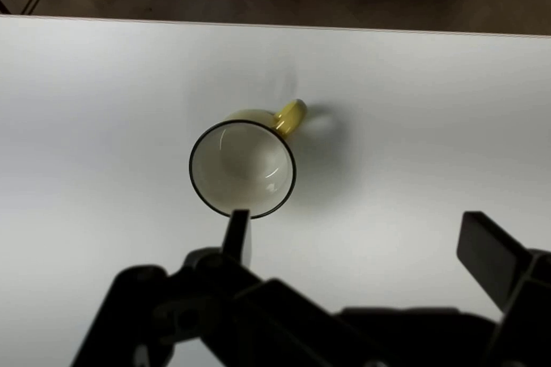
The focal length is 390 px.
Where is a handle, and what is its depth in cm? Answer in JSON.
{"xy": [290, 116], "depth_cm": 36.0}
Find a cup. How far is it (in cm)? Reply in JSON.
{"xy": [243, 165], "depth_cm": 44.9}
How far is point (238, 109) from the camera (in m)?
0.430
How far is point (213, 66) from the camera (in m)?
0.415
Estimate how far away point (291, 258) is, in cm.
49.5
